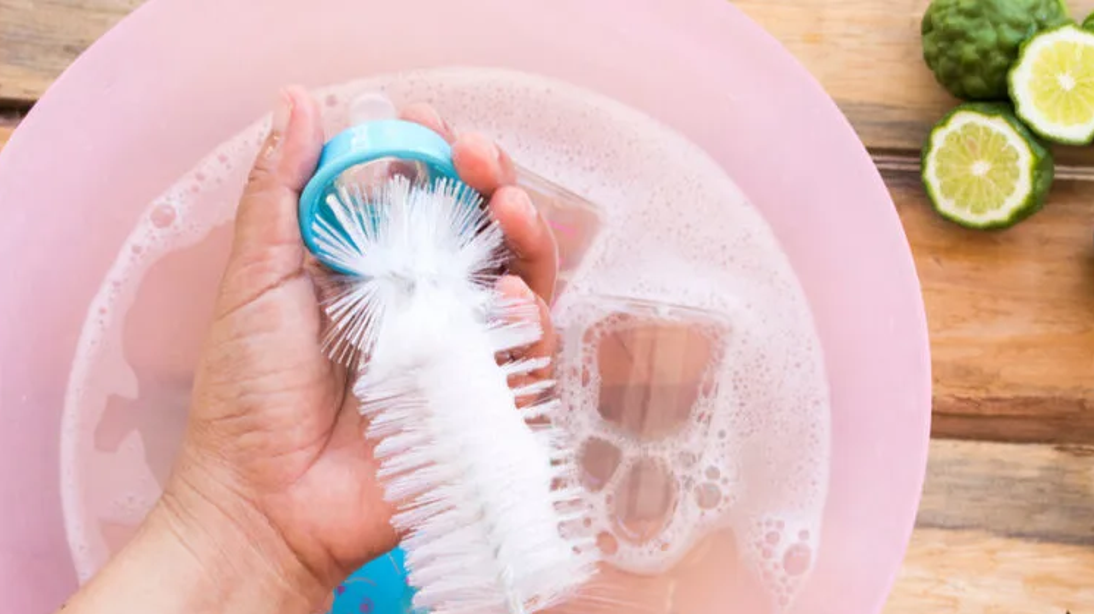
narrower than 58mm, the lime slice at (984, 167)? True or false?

True

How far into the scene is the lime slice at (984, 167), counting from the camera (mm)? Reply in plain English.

Measured from the camera, the lime slice at (984, 167) is 436mm away.

